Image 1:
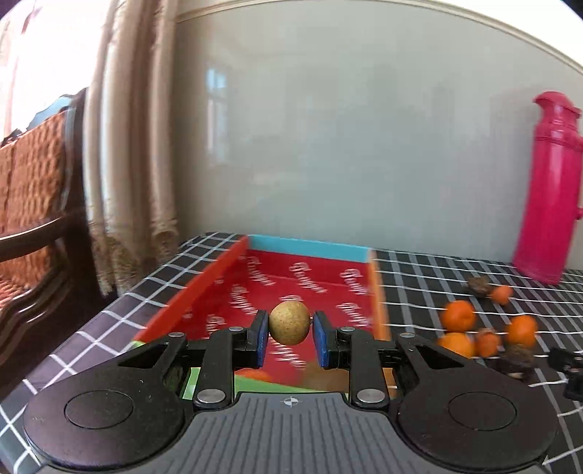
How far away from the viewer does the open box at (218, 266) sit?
about 293 millimeters
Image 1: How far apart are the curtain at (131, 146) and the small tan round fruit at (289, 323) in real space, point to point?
about 545 millimeters
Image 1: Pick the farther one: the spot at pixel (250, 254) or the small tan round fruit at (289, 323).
the spot at pixel (250, 254)
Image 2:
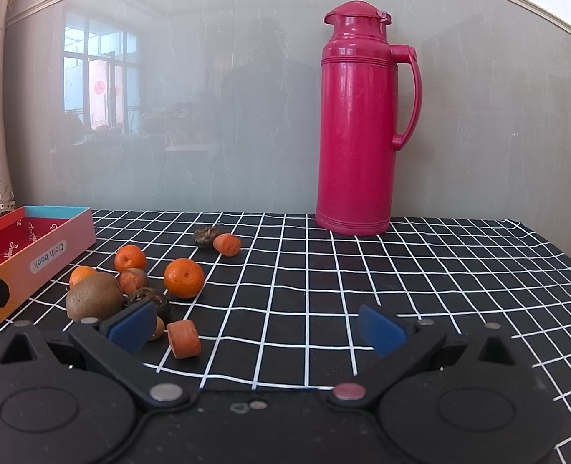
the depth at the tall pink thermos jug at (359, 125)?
about 451 millimeters
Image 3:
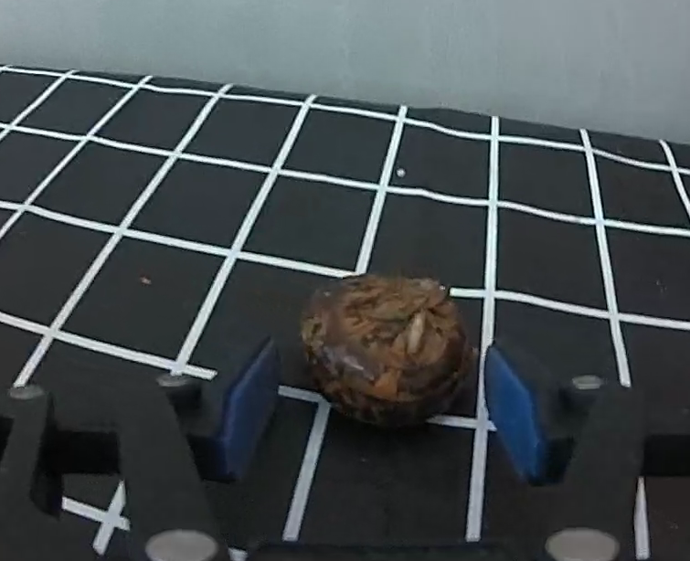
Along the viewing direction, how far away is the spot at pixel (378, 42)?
about 306 millimeters
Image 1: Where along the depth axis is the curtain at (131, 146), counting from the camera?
about 470 millimeters
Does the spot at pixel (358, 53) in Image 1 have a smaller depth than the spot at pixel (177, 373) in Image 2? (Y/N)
N
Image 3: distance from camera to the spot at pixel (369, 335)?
about 156 millimeters
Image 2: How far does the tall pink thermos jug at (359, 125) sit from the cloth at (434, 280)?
about 252 millimeters
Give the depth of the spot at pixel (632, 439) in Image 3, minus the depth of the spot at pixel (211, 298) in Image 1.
-200 millimeters
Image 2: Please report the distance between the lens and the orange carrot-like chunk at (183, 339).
about 225 millimeters
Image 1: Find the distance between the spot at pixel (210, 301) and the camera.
about 276 millimeters
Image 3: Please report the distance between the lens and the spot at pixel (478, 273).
about 210 millimeters
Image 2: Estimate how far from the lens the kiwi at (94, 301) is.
about 240 millimeters
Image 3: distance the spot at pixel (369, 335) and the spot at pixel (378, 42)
about 195 millimeters
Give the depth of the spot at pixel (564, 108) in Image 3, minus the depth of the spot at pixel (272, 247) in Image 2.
-142 millimeters
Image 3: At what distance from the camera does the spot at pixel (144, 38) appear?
about 323 millimeters
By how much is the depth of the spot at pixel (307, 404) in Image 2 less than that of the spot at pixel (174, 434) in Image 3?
28 millimeters
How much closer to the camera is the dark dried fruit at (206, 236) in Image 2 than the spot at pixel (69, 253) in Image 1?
70 millimeters
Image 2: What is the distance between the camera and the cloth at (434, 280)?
about 369 millimeters
